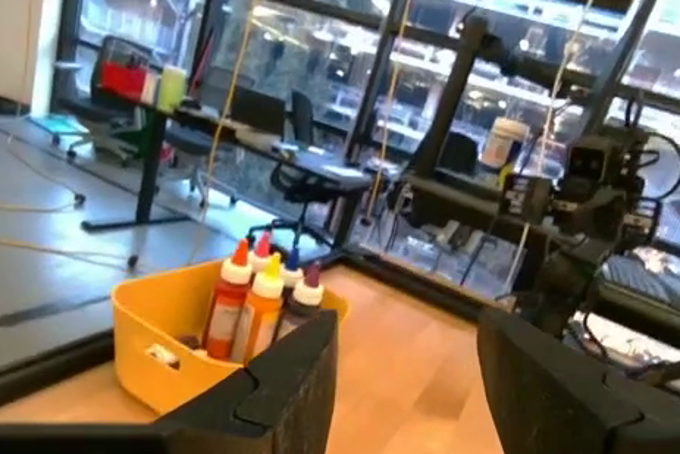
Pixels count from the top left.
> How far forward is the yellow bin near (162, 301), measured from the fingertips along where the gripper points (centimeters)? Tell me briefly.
Around 29.4 cm forward.
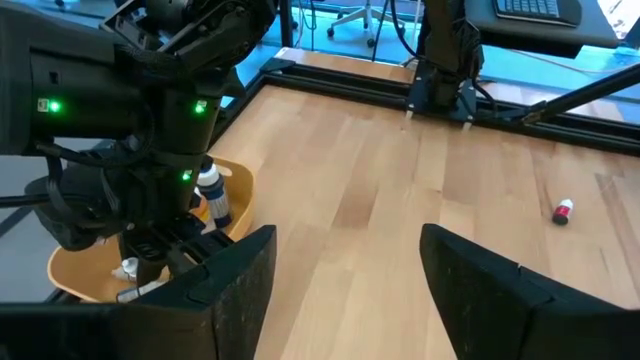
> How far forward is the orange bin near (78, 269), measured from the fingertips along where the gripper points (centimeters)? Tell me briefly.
Around 19.1 cm forward.
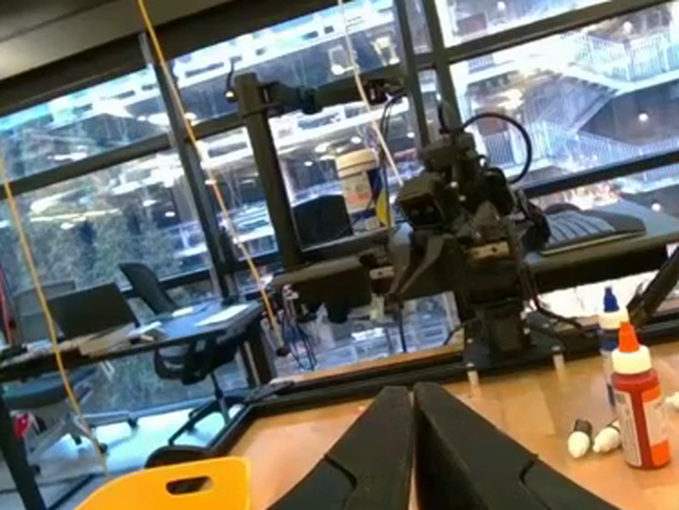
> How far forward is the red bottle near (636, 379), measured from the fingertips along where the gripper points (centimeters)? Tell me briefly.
Around 30.9 cm forward.
